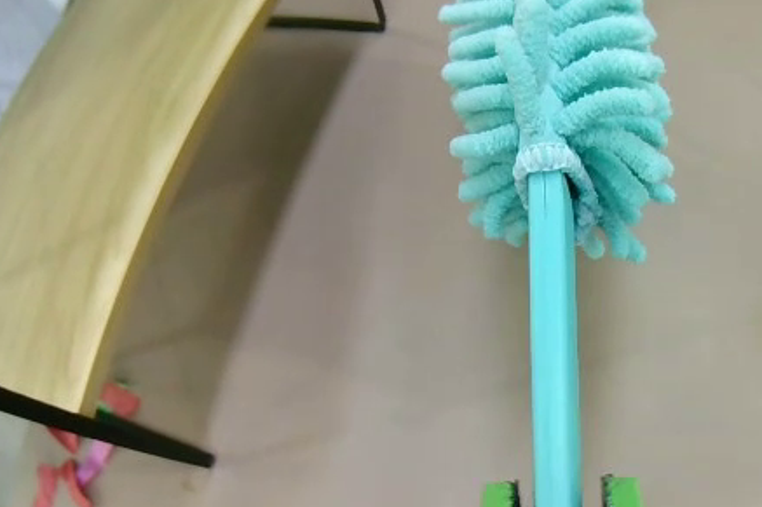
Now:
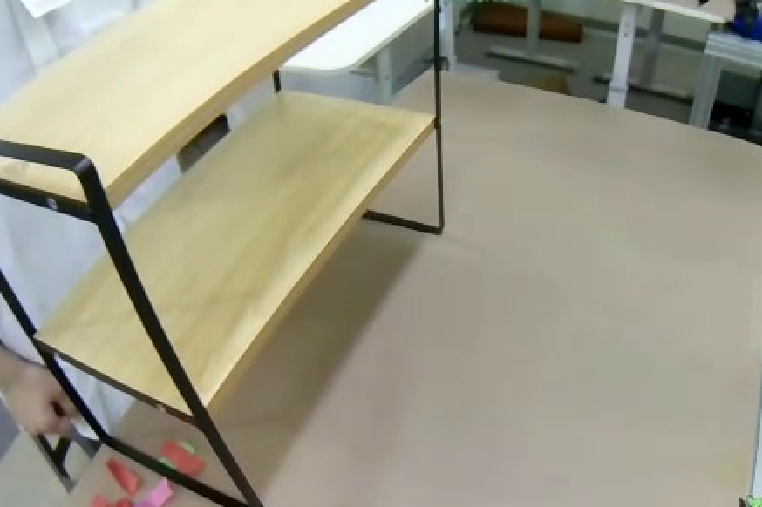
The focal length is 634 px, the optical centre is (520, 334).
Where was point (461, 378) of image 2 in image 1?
[427, 234]
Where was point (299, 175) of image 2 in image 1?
[163, 19]
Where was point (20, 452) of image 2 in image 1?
hidden
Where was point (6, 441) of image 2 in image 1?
hidden
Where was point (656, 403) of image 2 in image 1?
[686, 244]
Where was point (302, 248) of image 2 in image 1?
[166, 133]
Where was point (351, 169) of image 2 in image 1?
out of view
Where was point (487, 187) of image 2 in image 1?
out of view
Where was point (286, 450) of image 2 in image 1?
[225, 366]
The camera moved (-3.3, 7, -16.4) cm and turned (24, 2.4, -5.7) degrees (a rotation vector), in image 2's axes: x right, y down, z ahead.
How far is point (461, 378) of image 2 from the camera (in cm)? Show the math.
In image 1: (427, 234)
Lens distortion: small
Without the rotation = (427, 234) rotated by (-24, -2.4, 5.7) degrees = (394, 494)
Disparity in y = 494 - 378 = 116 px
Pixels from centre = 494 - 334 = 160 px
Depth = (focal length * move down - pixels from centre * move ahead) / disparity = (634 * 7 - 160 * (-16.4)) / 116 = (4438 - (-2624)) / 116 = 7062 / 116 = 60.9 cm
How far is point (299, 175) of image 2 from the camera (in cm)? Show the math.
In image 1: (163, 19)
Lens distortion: too large to triangulate
Depth by eye ~ 55.6 cm
